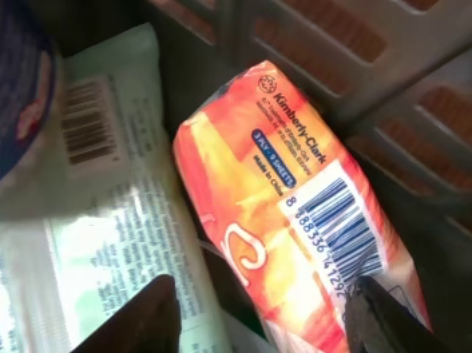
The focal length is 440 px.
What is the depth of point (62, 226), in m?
0.117
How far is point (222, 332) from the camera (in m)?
0.118
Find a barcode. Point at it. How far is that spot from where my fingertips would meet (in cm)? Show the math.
Where the fingertips would meet: at (254, 301), depth ≈ 9.5 cm
Barcode: at (87, 125), depth ≈ 12.4 cm
Forward = object depth - fingertip depth = 12.4 - 9.5 = 2.9 cm
Right of the fingertips ≈ -4.8 cm
Down from the fingertips ≈ -4.0 cm
Total distance = sqrt(forward^2 + right^2 + down^2) = sqrt(2.9^2 + (-4.8)^2 + (-4.0)^2) = 6.9 cm
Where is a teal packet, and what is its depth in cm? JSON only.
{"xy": [90, 229], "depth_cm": 11.8}
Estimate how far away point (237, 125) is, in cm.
9.4
